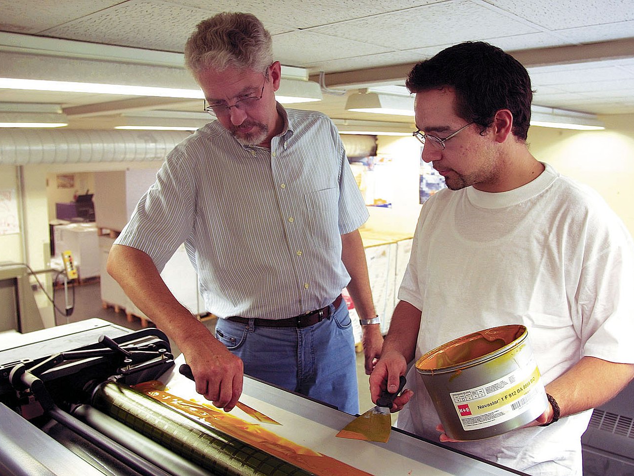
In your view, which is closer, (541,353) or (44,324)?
(541,353)

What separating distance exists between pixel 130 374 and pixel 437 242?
0.81 metres

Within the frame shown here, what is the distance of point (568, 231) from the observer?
113cm

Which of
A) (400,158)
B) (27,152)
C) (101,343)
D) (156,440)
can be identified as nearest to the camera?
(156,440)

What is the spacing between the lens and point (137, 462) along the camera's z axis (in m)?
1.01

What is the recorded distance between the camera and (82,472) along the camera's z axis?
36.2 inches

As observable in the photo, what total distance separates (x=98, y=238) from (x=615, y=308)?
7.57 meters

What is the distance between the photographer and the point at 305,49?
7.93 ft

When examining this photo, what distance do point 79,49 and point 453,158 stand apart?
162cm

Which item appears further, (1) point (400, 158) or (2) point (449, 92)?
(1) point (400, 158)

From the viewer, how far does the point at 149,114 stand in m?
5.35

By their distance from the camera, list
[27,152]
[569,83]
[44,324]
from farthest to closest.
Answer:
[44,324]
[27,152]
[569,83]

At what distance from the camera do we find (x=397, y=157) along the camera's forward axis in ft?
24.3

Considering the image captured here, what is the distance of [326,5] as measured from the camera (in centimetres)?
168

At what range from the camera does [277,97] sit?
8.88 feet

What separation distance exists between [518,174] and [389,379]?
538 mm

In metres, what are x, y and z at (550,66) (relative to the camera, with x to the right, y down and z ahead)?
(1.04, -0.76, 2.45)

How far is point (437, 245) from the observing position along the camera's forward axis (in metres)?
1.35

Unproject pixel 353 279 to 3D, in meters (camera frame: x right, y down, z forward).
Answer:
(0.13, 0.15, 1.98)

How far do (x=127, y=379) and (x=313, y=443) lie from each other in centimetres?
55

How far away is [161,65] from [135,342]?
4.46 ft

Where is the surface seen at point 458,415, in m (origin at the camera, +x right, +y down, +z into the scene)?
(0.23, 0.29, 0.90)

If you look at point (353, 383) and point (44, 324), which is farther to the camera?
point (44, 324)
